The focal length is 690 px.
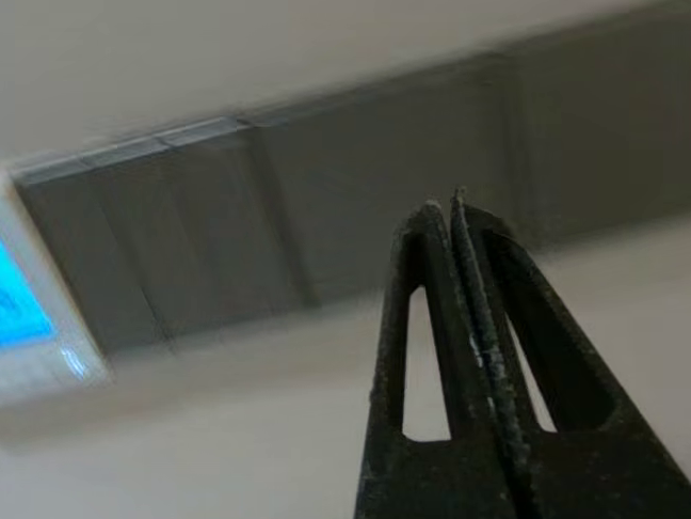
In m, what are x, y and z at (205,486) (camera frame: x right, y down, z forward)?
(-0.074, 0.120, 0.361)

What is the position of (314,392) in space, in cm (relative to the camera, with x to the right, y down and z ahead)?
(-1.5, 6.5, 33.5)

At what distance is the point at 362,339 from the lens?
31.4 cm

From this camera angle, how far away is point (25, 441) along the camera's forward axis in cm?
34.4

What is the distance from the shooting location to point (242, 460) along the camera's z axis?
1.161 feet

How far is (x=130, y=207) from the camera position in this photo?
10.52 inches

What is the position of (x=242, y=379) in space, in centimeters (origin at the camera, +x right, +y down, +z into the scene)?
(-4.9, 5.7, 32.8)

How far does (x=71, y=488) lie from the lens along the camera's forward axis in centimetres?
36.5

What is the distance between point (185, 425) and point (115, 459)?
0.144 ft

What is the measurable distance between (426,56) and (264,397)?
7.21 inches

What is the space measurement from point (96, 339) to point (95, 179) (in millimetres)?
68

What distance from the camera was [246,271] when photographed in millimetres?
271

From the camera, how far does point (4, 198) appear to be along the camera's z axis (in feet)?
0.813

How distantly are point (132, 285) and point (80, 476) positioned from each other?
0.142 meters

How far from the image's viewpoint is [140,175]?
257 mm

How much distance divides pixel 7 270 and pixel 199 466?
150 mm

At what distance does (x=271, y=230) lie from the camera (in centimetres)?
26.3

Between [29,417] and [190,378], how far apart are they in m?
0.082
